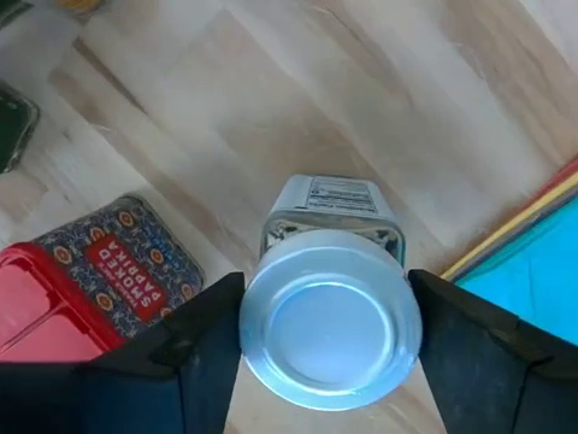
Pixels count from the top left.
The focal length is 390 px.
Relative to the gripper, where exactly is the red-lidded rectangular spice tin located at (x=76, y=288): left/right, above/below, ahead/behind? In millimetres, please. Roughly is fine. Answer in a sentence. -> The end effector reaches the red-lidded rectangular spice tin located at (x=76, y=288) with its fingertips after moving 85 mm to the left, 13 mm down and 21 mm forward.
Guess how far the white-lidded jar located at (x=330, y=311) is from the lens. In millimetres, please. Roughly is fine. Answer in a sentence. -> In camera coordinates, the white-lidded jar located at (x=330, y=311) has a depth of 85 mm.
